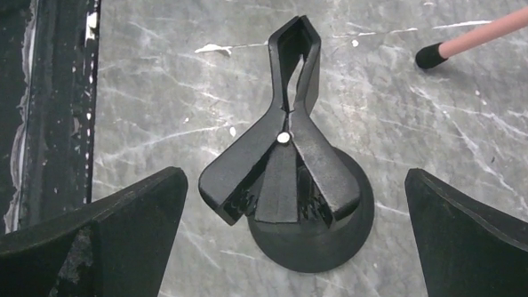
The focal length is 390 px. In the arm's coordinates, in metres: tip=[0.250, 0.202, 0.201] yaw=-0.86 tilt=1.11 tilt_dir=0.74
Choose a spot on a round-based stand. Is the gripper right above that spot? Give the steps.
Round-based stand: at (309, 251)
Where the gripper would land: (292, 178)
Gap right in the image: about -0.003 m
Gap up in the image: about -0.039 m
Image right, in the arm's axes = (cos(yaw), sin(yaw)) = (cos(-0.86), sin(-0.86)) = (0.652, -0.758)
Image up, in the arm's axes = (-sin(yaw), cos(yaw)) = (0.758, 0.652)
Move = gap right * image right + gap up * image up = -0.003 * (0.652, -0.758) + (-0.039) * (0.758, 0.652) = (-0.032, -0.023) m
New position = tip + move = (0.250, 0.202) + (-0.032, -0.023) = (0.218, 0.179) m
Distance to move = sqrt((-0.032)^2 + (-0.023)^2) = 0.039 m
Lined up (within 0.02 m)? 0.039 >= 0.02, so no
